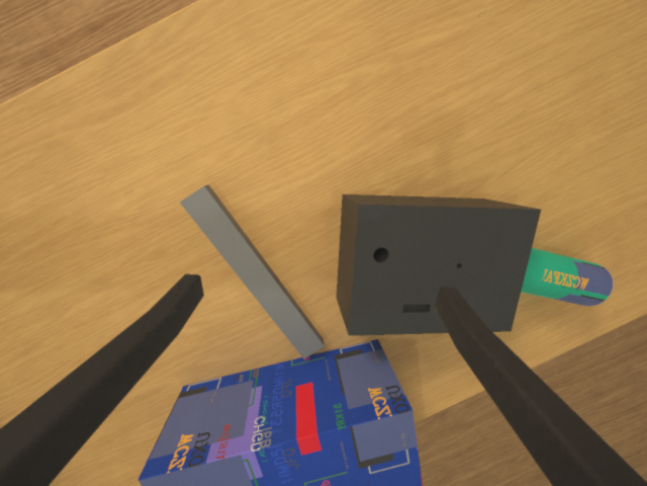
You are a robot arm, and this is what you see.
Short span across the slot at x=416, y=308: 0.8 cm
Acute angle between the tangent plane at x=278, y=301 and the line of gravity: 90 degrees
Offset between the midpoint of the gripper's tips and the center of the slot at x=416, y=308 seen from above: 13.4 cm
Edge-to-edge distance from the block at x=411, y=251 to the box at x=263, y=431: 5.8 cm
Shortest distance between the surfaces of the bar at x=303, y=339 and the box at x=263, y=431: 0.9 cm
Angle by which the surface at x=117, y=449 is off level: 0 degrees
